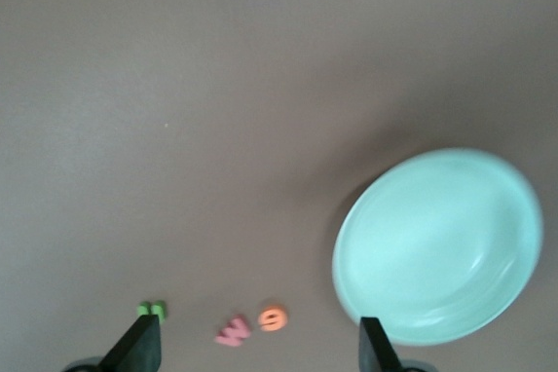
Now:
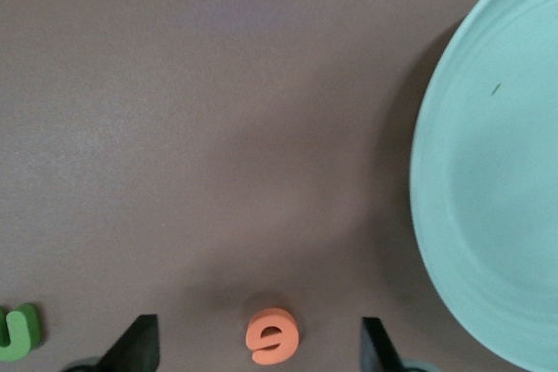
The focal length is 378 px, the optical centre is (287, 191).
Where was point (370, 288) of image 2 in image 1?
[320, 297]
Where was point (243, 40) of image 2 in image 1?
[262, 189]
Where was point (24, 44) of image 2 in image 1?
[159, 190]
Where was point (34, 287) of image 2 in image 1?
[161, 295]
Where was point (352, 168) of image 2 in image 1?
[312, 245]
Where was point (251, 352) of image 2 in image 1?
[263, 324]
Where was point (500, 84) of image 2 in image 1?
[383, 210]
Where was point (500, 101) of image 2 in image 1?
[383, 217]
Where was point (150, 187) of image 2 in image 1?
[216, 252]
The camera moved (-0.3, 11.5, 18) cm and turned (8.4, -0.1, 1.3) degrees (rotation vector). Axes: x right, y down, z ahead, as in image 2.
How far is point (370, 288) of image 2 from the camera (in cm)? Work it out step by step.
Same point in image 1: (320, 297)
Lens distortion: small
Corrected for the turn = (320, 297) rotated by (-8.4, 0.1, -1.3) degrees = (326, 359)
Parallax in y = 359 - 288 = 71 px
Pixels from centre = 359 - 191 = 168 px
Depth = (focal length · move down - pixels from centre · move ahead) / parallax = (378 · 11.5 - 168 · 18) / 71 = (4347 - 3024) / 71 = 1323 / 71 = 18.6 cm
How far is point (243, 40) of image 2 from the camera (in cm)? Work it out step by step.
Same point in image 1: (262, 189)
Lens distortion: small
Corrected for the turn = (262, 189) rotated by (-8.4, 0.1, -1.3) degrees = (263, 245)
Parallax in y = 245 - 40 = 205 px
Pixels from centre = 245 - 191 = 54 px
Depth = (focal length · move down - pixels from centre · move ahead) / parallax = (378 · 11.5 - 54 · 18) / 205 = (4347 - 972) / 205 = 3375 / 205 = 16.5 cm
